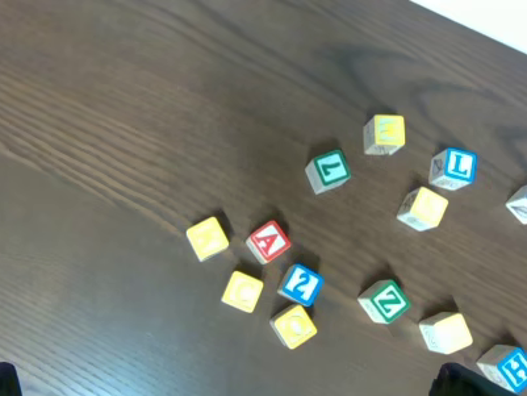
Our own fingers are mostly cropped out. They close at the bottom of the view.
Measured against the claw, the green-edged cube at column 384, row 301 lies right.
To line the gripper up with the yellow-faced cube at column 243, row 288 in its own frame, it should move 0.019 m right and 0.140 m down.
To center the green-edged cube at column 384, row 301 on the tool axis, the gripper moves 0.149 m right and 0.154 m down.
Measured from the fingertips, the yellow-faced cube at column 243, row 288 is 0.293 m away.
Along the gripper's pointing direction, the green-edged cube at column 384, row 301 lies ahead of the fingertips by 0.256 m.
